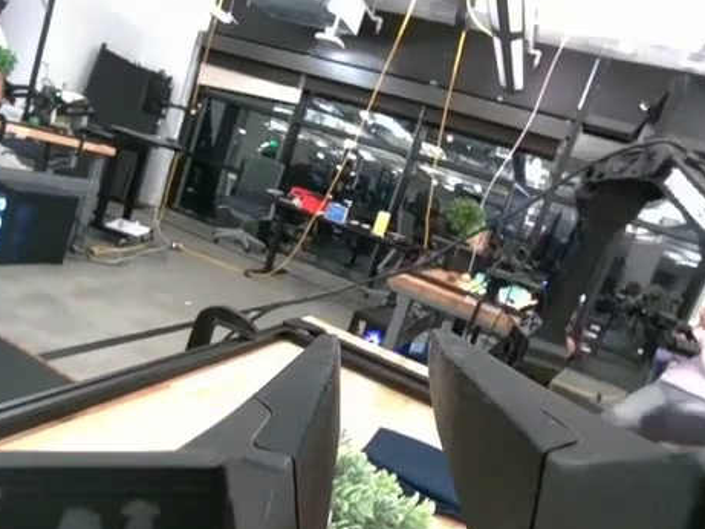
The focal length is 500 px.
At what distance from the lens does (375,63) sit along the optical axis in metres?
4.56

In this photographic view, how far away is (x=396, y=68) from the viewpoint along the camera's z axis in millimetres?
4534

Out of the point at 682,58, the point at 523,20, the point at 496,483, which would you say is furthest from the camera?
the point at 682,58

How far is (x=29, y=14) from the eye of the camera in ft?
10.87

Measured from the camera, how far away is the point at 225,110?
4841 millimetres

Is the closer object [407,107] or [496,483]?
[496,483]

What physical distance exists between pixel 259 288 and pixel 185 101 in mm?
2008

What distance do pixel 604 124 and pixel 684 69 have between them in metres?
0.73

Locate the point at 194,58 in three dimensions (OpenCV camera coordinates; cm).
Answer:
(-149.3, -194.5, 462.9)

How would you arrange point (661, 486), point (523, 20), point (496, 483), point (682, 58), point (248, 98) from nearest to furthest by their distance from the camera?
point (661, 486)
point (496, 483)
point (523, 20)
point (682, 58)
point (248, 98)

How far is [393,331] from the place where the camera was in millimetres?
2113

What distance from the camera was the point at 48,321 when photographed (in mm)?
2315

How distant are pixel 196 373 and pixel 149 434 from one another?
15.3 cm

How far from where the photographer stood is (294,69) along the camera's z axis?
4.69 meters

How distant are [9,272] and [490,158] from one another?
12.248ft

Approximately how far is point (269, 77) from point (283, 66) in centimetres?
16.6

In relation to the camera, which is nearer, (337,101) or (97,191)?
(97,191)

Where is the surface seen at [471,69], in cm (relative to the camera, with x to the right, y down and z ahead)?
(105.0, -172.5, 441.4)

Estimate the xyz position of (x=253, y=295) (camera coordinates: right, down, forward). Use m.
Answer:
(-0.771, 0.242, 3.807)

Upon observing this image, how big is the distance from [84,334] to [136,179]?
2.09 meters

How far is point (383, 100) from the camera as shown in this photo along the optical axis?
4570 mm

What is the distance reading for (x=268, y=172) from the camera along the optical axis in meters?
4.78
